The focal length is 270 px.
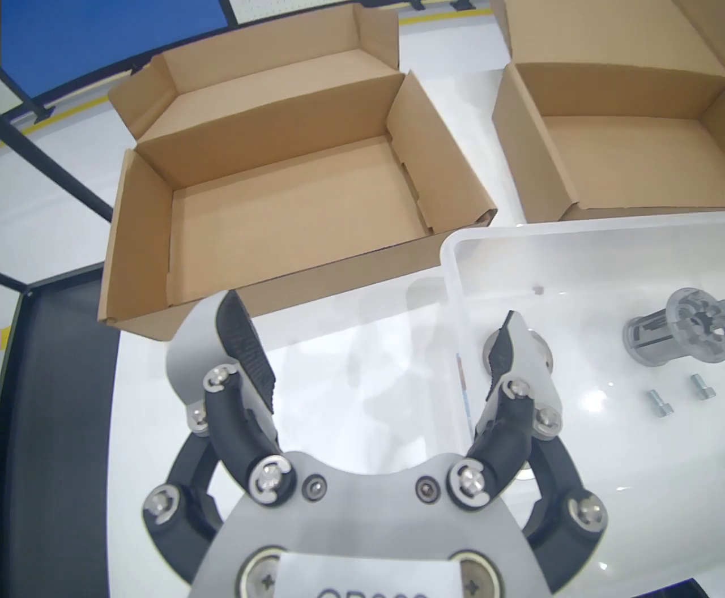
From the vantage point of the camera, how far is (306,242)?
0.985 feet

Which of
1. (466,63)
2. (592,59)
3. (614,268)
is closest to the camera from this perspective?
(614,268)

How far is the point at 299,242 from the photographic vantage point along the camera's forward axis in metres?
0.301

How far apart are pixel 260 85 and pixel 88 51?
1998 mm

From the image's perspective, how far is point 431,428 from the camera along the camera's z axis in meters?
0.224

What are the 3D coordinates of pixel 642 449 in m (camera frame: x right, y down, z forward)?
(0.232, 0.121, 0.199)

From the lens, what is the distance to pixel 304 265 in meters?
0.289

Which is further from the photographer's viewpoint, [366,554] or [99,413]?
[99,413]

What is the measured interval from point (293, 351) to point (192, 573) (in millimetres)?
205

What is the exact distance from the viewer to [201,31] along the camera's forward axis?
4.573 ft

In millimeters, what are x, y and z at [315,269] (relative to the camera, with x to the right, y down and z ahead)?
(-33, -25, 215)

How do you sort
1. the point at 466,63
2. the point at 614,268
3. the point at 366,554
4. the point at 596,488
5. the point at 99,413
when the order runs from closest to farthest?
the point at 366,554
the point at 596,488
the point at 614,268
the point at 99,413
the point at 466,63

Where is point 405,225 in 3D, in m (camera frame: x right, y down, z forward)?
(0.052, -0.083, 0.297)

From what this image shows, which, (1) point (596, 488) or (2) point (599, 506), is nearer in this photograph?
(2) point (599, 506)

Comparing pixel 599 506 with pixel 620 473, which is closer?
pixel 599 506

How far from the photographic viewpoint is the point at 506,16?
28.7 centimetres

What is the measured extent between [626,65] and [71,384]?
2.986ft

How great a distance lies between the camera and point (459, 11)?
4.645 ft

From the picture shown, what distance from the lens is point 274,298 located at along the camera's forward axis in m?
0.245

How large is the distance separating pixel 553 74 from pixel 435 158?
0.199 meters

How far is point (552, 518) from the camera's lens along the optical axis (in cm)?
6.4

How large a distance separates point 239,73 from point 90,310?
1.713ft

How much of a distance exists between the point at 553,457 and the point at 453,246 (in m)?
0.125
